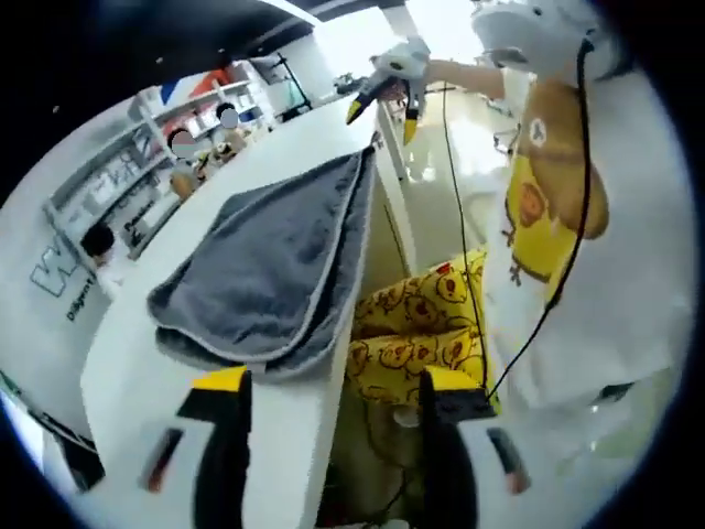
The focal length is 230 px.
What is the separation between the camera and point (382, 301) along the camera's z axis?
0.510 metres

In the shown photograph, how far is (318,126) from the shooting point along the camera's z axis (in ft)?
2.918

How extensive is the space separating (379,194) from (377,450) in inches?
35.69

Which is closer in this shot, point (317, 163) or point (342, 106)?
point (317, 163)

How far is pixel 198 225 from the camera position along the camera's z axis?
1.916 ft

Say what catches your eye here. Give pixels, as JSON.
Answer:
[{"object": "white shirt", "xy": [617, 254]}, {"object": "white counter", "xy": [143, 364]}]

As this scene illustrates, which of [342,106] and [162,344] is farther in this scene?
[342,106]

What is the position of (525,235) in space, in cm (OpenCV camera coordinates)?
(22.7, -3.9, 22.7)

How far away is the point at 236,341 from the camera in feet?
0.618

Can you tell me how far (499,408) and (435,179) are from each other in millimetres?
2013

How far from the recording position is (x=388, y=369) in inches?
15.23

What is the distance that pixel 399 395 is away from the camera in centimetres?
36.9

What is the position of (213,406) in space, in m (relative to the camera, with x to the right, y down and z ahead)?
(-0.052, 0.054, 0.067)

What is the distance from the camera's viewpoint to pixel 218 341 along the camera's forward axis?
19.5cm

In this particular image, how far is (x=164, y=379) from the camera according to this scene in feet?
0.701

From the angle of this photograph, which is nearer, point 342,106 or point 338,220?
point 338,220

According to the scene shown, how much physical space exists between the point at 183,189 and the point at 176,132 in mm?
519

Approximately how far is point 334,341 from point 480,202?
172.8 cm
